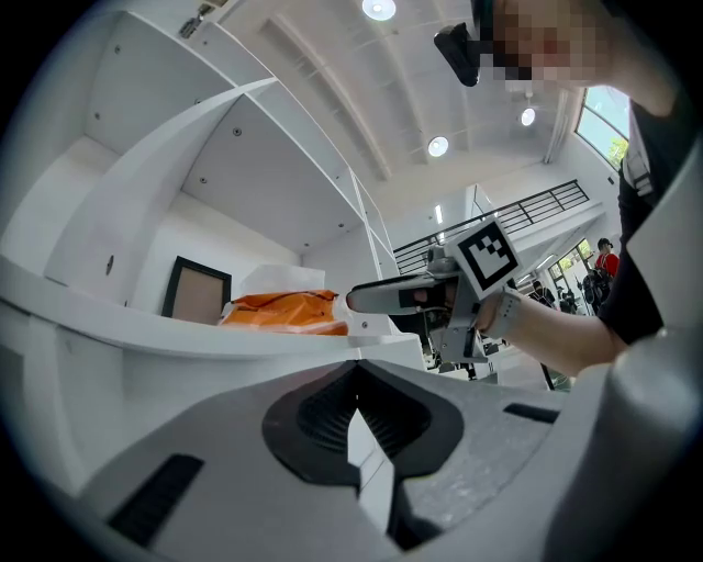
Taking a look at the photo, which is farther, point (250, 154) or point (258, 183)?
point (258, 183)

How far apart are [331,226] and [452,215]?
6.988 metres

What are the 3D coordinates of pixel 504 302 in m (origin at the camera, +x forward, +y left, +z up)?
(0.148, -0.171, -0.025)

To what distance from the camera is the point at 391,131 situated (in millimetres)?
3726

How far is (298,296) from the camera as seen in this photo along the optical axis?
198 millimetres

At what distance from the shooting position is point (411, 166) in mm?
4832

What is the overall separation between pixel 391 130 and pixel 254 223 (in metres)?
5.466

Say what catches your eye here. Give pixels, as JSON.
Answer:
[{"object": "pack", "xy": [282, 312]}]

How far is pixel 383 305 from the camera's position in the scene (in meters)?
0.187

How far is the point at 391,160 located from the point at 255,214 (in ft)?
19.130

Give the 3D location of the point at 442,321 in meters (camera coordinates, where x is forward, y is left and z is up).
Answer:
(0.184, -0.108, -0.050)

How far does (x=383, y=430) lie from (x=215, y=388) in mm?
303

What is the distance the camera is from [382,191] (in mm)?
5373

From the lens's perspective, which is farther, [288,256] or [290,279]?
[288,256]

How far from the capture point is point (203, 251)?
26.3 centimetres

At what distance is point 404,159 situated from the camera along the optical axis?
179.92 inches

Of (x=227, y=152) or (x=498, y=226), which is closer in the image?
(x=498, y=226)

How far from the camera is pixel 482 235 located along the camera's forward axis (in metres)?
0.139
